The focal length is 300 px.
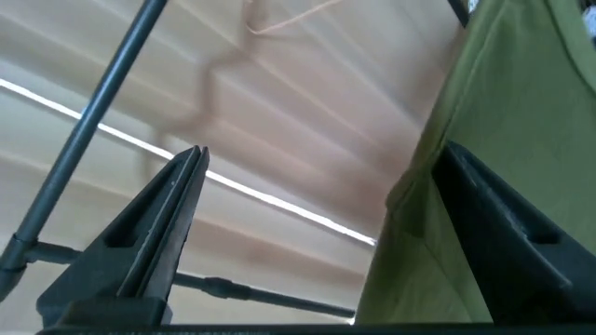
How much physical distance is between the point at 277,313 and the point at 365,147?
1.789ft

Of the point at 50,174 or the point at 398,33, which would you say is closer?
the point at 50,174

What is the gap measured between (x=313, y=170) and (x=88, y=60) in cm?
50.5

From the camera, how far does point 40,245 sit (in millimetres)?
374

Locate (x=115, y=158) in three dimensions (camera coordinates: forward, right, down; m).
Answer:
(0.526, -0.304, -0.013)

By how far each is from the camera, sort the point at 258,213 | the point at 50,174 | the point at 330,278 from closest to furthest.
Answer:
1. the point at 50,174
2. the point at 258,213
3. the point at 330,278

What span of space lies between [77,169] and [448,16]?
3.227ft

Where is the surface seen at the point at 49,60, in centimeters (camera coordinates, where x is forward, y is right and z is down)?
(45.3, -35.9, -15.7)

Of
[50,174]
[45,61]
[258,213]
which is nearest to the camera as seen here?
[50,174]

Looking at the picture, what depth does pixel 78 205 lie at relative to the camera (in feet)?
1.75

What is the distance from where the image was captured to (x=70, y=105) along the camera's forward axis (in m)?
0.47

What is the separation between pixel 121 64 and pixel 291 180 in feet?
1.47

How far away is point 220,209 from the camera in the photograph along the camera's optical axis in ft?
2.23

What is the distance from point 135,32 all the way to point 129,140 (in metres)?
0.22

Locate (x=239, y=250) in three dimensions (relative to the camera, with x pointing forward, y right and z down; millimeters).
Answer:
(756, -131, 209)

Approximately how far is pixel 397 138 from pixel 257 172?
0.47 m

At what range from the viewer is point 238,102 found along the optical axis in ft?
2.05

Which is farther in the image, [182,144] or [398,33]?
[398,33]

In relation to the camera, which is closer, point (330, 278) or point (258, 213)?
point (258, 213)

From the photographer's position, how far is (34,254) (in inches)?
14.53

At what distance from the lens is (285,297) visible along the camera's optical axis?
626 millimetres

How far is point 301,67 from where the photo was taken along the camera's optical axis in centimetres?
68.3

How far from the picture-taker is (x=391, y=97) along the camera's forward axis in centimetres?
84.7
